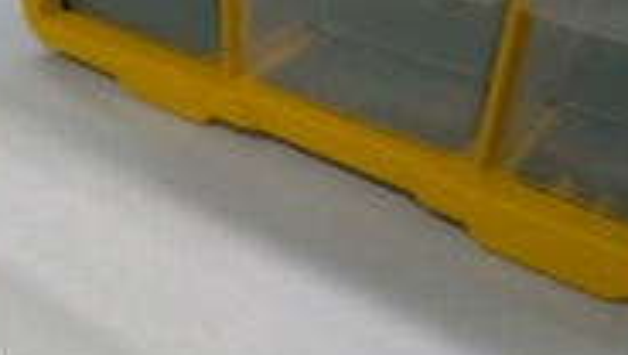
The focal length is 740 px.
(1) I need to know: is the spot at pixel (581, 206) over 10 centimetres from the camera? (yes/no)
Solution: yes
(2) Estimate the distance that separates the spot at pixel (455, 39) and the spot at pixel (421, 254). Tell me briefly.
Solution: ~7.8 centimetres
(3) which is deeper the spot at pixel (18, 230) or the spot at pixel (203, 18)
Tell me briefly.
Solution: The spot at pixel (203, 18), by depth.
